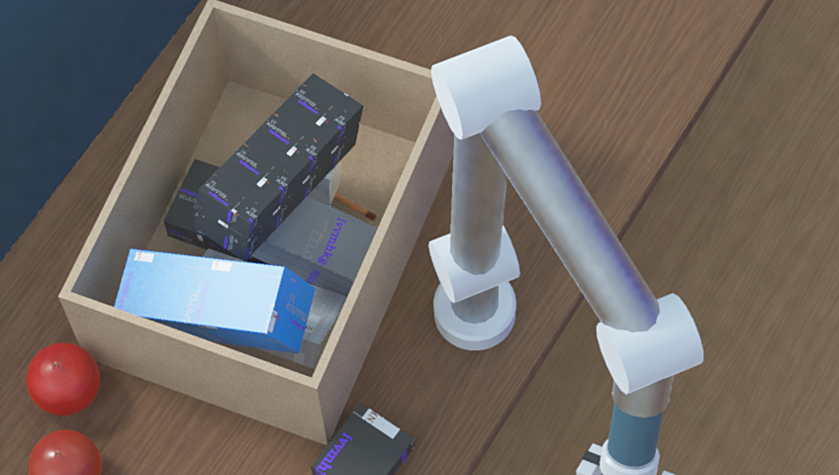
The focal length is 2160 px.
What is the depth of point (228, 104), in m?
2.605
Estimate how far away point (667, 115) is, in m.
2.584
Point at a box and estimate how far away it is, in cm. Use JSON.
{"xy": [277, 167], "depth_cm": 233.2}
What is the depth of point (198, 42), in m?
2.458
